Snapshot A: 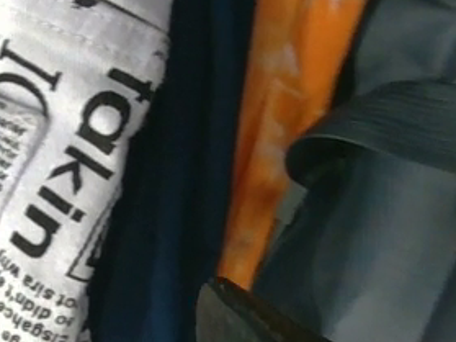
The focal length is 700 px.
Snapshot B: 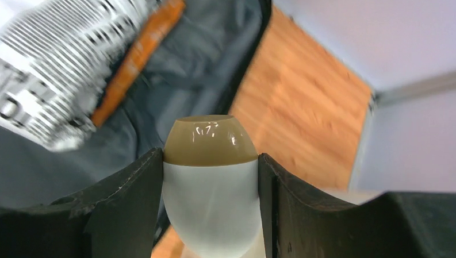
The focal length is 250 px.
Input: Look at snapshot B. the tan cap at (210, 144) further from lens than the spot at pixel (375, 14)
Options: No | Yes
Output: No
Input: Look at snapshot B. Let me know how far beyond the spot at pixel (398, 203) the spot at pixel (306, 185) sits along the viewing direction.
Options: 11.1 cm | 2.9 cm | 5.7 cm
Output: 5.7 cm
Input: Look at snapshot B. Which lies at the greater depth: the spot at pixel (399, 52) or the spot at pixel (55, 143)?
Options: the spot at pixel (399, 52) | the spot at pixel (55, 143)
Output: the spot at pixel (399, 52)
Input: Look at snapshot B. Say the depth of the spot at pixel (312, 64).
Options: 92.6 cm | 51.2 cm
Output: 51.2 cm
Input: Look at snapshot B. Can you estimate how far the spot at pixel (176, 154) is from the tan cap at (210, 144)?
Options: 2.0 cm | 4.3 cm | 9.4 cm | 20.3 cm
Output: 2.0 cm
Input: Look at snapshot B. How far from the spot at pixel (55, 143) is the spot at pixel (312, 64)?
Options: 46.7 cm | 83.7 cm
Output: 46.7 cm
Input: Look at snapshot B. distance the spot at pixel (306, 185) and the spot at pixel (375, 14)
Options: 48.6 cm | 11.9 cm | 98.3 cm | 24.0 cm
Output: 48.6 cm
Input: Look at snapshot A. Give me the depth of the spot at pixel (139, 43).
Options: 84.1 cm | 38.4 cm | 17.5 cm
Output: 17.5 cm
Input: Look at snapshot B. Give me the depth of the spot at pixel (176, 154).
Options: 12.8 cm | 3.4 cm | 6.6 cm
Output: 12.8 cm
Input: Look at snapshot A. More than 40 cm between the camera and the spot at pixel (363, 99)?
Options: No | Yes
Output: No
